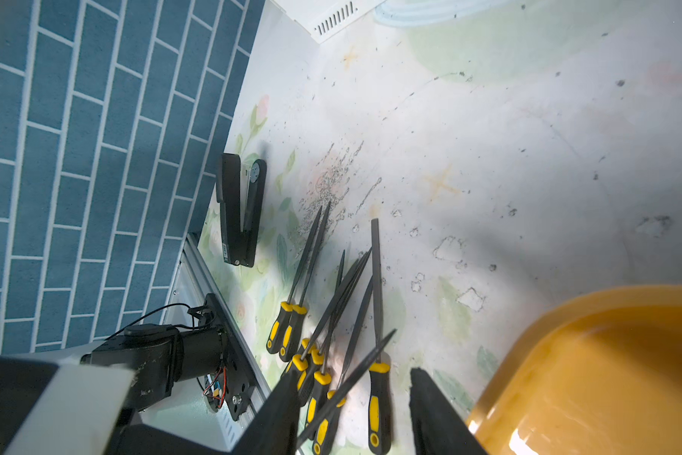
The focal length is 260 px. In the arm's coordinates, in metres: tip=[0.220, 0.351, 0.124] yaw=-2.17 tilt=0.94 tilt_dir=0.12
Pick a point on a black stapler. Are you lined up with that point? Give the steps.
Black stapler: at (240, 209)
Where the gripper would land, going straight down: (459, 339)
Gap right in the image ≈ -0.281 m
Gap up in the image ≈ 0.135 m
Image right, in the arm's axes = (cos(yaw), sin(yaw)) = (cos(-2.17), sin(-2.17)) = (-0.564, -0.826)
Image up, in the arm's axes = (-sin(yaw), cos(yaw)) = (0.826, -0.564)
Move = gap right · image right + gap up · image up = -0.281 · (-0.564, -0.826) + 0.135 · (0.826, -0.564) = (0.270, 0.156) m
Goal = tip + move = (0.220, 0.351) + (0.270, 0.156) = (0.490, 0.507) m
Distance to move = √(0.270² + 0.156²) = 0.312 m
Lined up (within 0.02 m)? 0.312 ≥ 0.02, so no
